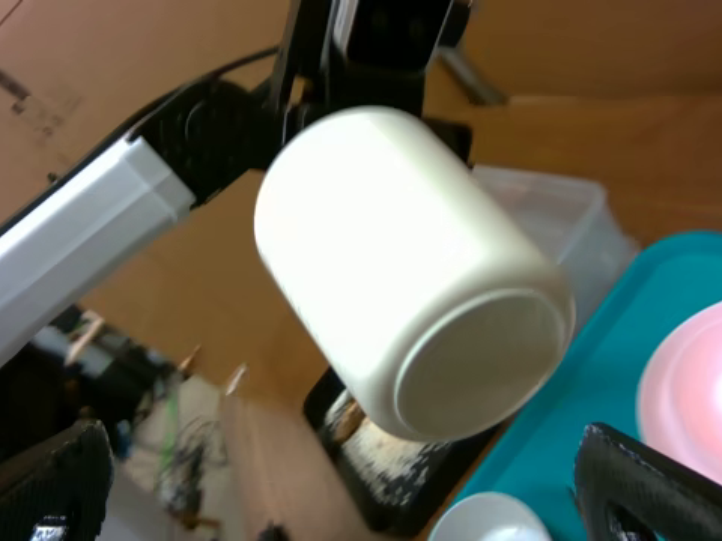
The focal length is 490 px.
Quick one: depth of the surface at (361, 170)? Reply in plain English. In this image, the depth of the surface at (361, 170) is roughly 13.8 centimeters.
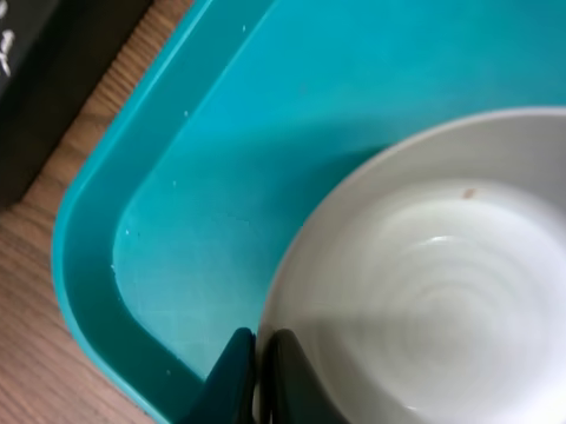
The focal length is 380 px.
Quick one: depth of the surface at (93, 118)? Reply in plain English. In this image, the depth of the surface at (93, 118) is roughly 14.4 centimeters.
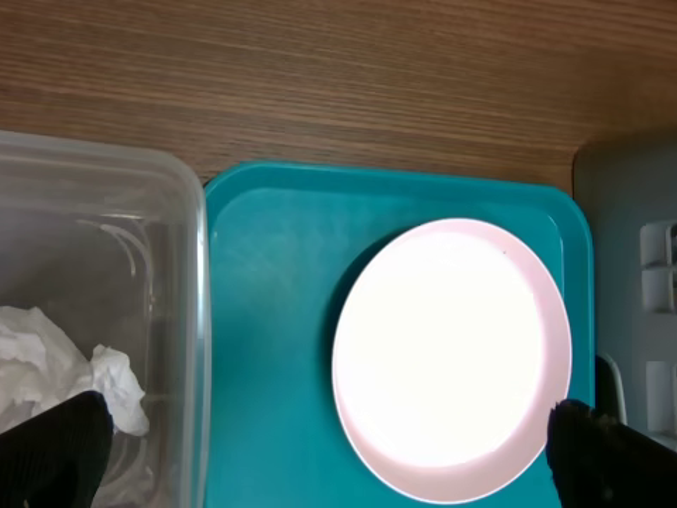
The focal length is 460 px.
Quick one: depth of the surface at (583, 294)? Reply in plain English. In this image, the depth of the surface at (583, 294) is roughly 35.8 centimeters.
